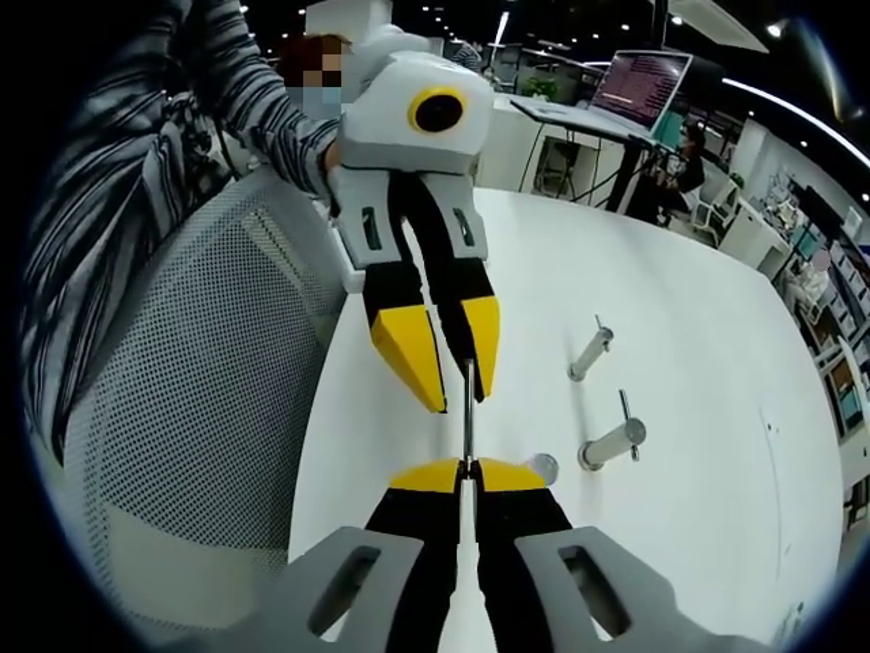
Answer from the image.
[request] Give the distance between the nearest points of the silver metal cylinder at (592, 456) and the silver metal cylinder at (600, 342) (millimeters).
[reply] 62 millimetres
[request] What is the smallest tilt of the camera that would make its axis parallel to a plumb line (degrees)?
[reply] 39 degrees
